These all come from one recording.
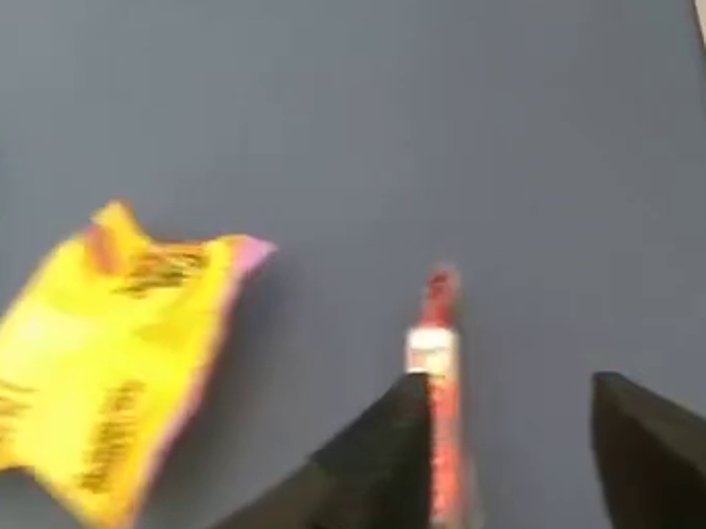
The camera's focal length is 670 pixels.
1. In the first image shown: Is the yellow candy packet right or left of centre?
left
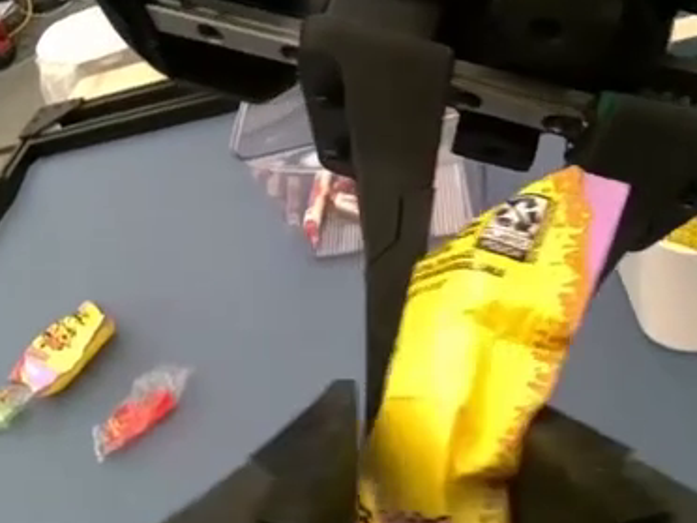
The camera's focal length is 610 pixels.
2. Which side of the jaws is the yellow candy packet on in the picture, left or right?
right
